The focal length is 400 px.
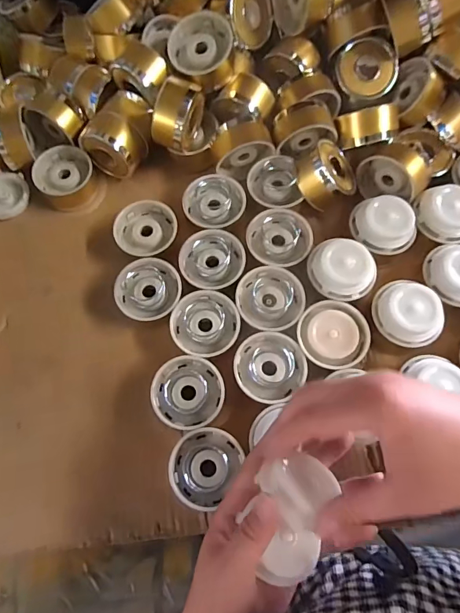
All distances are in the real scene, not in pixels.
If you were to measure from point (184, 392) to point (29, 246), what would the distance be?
0.245 m

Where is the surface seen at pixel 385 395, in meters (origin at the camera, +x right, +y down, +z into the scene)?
(0.085, 0.050, 0.228)

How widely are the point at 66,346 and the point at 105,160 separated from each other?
0.219m

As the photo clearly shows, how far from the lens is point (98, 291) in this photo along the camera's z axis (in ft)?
1.459

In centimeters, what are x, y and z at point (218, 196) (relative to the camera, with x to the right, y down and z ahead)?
(-1.6, -12.1, 45.3)

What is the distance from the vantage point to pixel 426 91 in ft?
1.499

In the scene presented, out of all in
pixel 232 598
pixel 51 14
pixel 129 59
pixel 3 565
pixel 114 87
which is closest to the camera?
pixel 232 598

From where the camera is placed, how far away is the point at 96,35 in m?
0.469

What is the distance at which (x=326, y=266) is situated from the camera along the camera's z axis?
15.52 inches

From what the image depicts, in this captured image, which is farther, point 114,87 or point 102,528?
point 114,87

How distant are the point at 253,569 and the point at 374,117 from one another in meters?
0.438

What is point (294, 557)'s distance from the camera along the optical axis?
0.860 feet

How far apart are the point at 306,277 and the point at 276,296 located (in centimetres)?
3.6

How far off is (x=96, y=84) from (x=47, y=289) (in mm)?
242

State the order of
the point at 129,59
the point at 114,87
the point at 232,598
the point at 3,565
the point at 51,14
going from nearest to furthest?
the point at 232,598
the point at 3,565
the point at 129,59
the point at 114,87
the point at 51,14

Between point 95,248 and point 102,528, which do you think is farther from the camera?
point 95,248

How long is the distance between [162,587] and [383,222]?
400 mm

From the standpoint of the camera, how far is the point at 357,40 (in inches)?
17.82

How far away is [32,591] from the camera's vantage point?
1.128 feet

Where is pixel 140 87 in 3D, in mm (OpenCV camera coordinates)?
(-98, -232, 436)

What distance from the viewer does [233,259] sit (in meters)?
0.434

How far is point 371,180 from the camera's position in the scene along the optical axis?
1.543 ft
